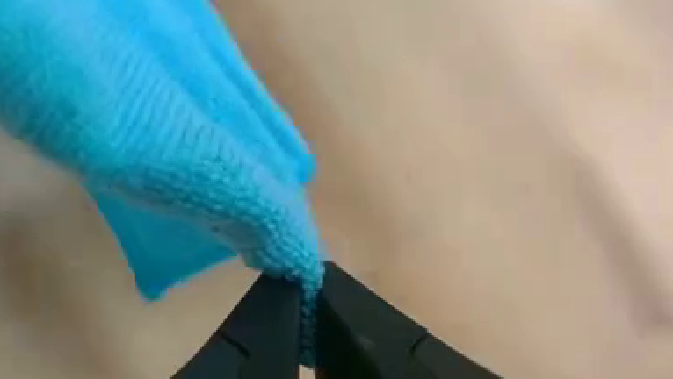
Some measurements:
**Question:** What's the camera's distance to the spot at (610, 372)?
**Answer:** Estimated at 224 mm.

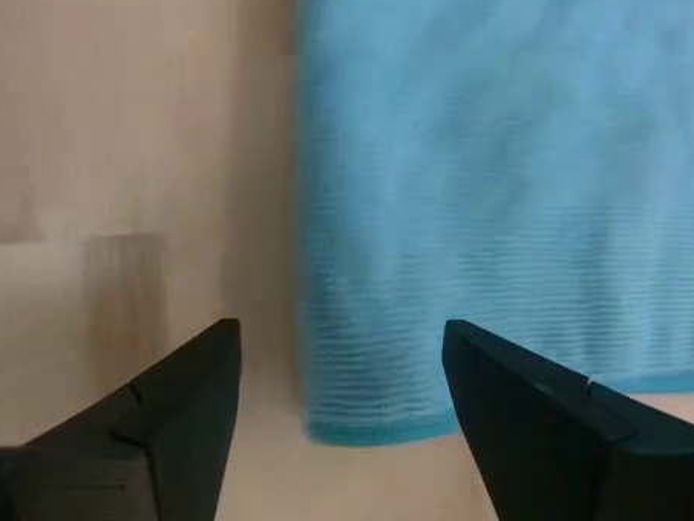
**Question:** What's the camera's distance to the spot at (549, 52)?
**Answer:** Estimated at 146 mm.

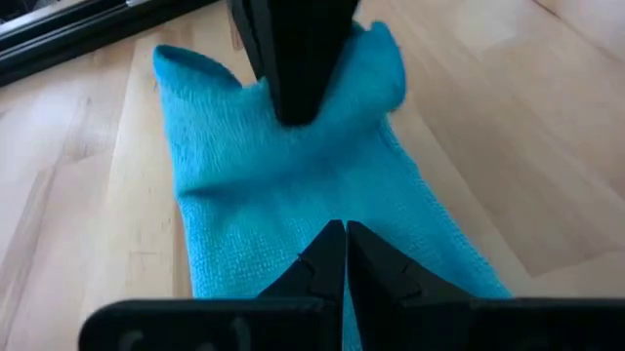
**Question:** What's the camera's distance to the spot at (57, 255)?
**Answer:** Estimated at 162 mm.

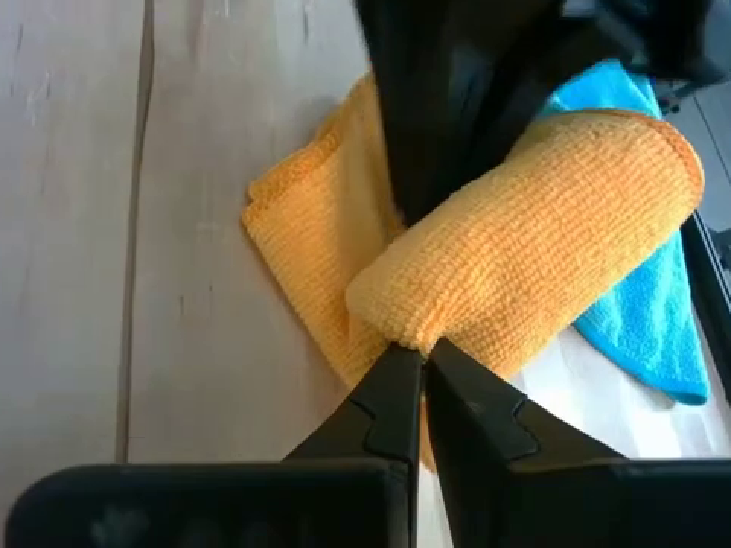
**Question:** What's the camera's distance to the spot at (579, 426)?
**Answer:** Estimated at 206 mm.

